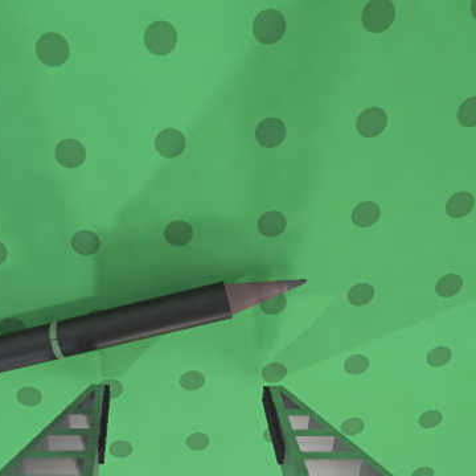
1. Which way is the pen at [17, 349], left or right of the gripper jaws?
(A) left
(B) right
A
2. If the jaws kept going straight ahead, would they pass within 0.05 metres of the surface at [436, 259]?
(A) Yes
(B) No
B
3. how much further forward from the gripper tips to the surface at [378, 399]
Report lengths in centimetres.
0.6 centimetres
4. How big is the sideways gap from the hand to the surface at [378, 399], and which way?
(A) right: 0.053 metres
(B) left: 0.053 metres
A
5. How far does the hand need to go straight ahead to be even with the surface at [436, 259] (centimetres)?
0.6 centimetres
